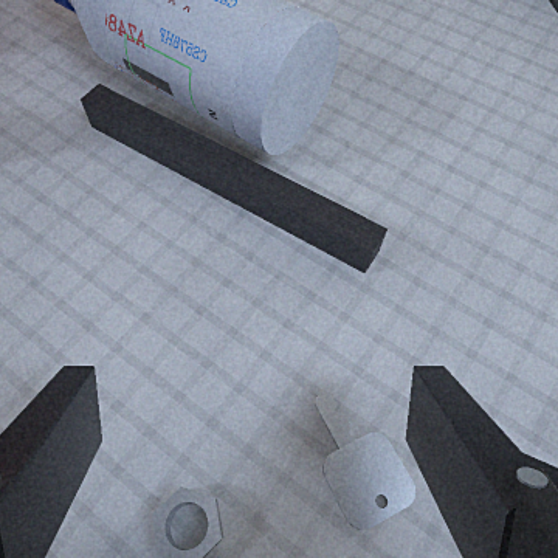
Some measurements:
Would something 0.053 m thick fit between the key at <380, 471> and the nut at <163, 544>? No
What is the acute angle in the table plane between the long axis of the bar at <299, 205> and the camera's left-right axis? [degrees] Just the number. 32
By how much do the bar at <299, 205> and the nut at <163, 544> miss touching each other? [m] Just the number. 0.101
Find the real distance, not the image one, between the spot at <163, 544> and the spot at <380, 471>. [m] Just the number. 0.071
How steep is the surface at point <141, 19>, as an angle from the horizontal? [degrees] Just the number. 50
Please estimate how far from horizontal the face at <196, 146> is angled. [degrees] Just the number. 0
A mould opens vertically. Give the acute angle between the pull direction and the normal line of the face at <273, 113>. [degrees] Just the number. 90
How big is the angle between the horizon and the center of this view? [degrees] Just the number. 62
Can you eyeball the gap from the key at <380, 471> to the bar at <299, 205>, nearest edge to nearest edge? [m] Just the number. 0.052
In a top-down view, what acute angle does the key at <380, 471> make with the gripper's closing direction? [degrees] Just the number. 64
